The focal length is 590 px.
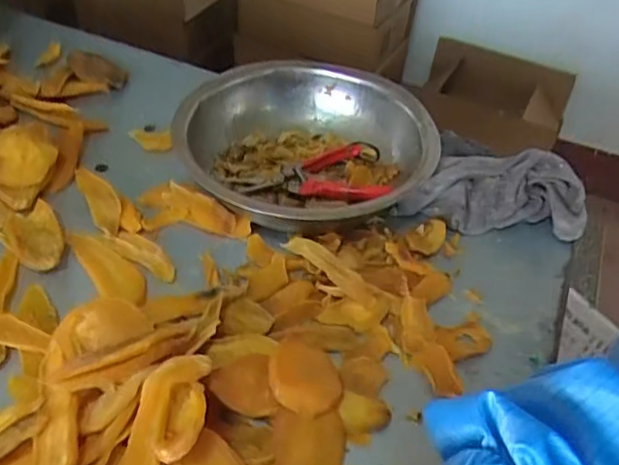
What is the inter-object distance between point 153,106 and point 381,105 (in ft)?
1.076

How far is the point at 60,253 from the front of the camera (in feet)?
1.875

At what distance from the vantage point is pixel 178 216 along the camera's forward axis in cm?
62.6

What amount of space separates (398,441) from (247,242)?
0.826 feet

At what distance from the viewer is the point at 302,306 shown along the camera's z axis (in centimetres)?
55.2

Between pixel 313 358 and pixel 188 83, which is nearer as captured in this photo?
pixel 313 358

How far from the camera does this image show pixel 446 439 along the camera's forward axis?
0.328 m

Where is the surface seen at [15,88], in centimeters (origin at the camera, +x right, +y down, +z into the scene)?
(-37.5, -18.4, 75.0)

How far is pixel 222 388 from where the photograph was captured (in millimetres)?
460

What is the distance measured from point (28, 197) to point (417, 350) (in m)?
0.430

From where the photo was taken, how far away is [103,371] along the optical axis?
41.9 centimetres

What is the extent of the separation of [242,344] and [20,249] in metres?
0.244

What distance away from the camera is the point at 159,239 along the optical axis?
61.1 cm

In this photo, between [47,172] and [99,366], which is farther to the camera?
[47,172]

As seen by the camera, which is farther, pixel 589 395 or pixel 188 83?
pixel 188 83

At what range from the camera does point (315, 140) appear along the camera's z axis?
2.427 ft

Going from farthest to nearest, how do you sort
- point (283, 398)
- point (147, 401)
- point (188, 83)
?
point (188, 83)
point (283, 398)
point (147, 401)

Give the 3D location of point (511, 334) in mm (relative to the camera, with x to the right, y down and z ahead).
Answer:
(194, 97, 563)

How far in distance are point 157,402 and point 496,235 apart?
42.6 centimetres

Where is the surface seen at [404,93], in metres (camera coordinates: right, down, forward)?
(0.111, -0.162, 0.685)

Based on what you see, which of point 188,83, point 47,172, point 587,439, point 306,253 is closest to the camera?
point 587,439

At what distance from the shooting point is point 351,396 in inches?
19.25
